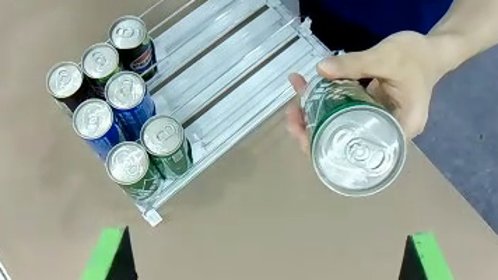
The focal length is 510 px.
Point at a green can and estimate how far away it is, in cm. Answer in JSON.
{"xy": [165, 142], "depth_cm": 58.9}
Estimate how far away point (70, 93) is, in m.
0.624
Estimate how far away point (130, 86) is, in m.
0.614
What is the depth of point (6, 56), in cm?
77.9
